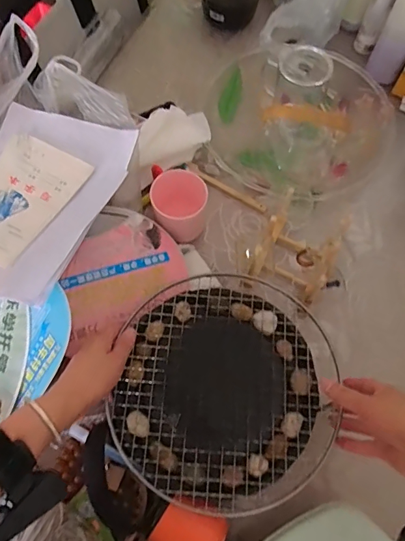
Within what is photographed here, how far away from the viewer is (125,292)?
1.883 feet

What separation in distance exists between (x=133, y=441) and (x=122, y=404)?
0.140 ft

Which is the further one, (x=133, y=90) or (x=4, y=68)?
(x=133, y=90)

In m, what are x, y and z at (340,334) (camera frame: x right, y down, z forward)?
(0.201, 0.093, 0.617)

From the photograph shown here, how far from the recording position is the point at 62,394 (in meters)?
0.41

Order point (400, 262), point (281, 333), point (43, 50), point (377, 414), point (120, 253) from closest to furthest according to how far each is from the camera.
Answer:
point (377, 414) → point (281, 333) → point (120, 253) → point (400, 262) → point (43, 50)

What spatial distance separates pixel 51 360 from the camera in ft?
1.58

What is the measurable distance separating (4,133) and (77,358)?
0.38m

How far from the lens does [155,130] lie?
2.230 ft

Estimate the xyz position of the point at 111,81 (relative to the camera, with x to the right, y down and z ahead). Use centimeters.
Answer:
(-17.8, -37.0, 82.8)

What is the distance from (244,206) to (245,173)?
0.07 m

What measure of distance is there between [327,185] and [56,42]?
0.56 metres

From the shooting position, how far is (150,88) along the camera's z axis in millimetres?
827

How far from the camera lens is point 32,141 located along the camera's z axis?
0.62 metres

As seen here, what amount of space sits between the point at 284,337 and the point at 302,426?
10.5 cm

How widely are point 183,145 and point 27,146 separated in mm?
234

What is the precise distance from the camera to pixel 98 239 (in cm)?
57.4

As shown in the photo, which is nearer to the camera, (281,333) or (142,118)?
(281,333)

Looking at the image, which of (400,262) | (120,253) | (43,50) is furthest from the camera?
(43,50)

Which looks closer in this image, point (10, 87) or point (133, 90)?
point (10, 87)

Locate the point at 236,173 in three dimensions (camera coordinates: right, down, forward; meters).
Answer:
(0.058, -0.167, 0.728)

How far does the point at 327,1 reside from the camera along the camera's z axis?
0.72 meters

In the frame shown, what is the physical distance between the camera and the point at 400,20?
2.426 feet
